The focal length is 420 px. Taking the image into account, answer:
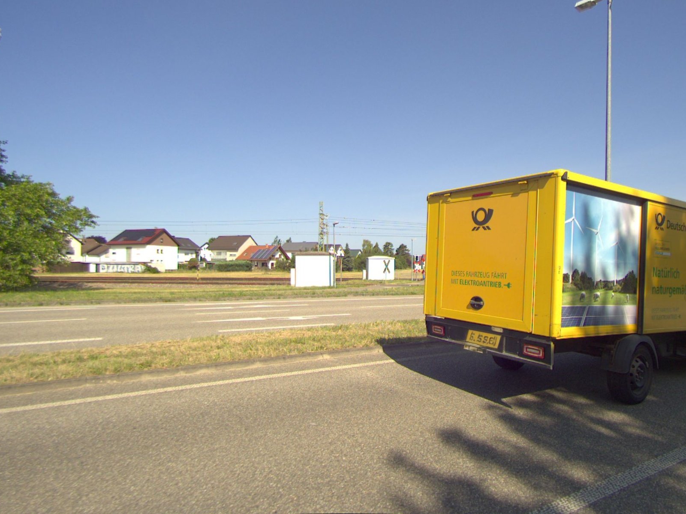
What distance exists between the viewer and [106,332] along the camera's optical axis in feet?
31.1

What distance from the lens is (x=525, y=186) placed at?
362 centimetres

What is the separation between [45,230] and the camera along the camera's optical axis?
2852 centimetres

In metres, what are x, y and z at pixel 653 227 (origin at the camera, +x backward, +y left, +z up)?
(-4.63, -3.45, 0.31)

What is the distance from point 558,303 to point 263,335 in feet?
19.0

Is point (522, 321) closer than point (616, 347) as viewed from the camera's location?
Yes

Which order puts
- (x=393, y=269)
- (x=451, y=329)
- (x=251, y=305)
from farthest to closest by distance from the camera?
(x=251, y=305)
(x=393, y=269)
(x=451, y=329)

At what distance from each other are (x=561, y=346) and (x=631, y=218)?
1607 mm

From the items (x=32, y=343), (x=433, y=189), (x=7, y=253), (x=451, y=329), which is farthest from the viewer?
(x=7, y=253)

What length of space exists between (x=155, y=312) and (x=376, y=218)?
36.1ft

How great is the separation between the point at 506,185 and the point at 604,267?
1590 mm

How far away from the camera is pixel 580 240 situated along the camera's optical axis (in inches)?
160

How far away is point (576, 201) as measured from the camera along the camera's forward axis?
3.99 metres

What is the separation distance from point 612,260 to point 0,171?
33011mm

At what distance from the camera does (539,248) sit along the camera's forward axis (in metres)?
3.74

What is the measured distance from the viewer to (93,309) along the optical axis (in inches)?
553

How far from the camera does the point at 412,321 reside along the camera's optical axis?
147 inches

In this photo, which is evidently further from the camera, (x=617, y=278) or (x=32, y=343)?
(x=32, y=343)

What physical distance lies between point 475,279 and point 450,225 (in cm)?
45

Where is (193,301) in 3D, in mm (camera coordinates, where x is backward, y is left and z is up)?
(-17545, 6179, -1773)

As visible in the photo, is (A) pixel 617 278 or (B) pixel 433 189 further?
(A) pixel 617 278

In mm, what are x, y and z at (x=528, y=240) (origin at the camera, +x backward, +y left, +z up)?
(-3668, -1619, 137)

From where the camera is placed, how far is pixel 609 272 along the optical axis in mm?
4219
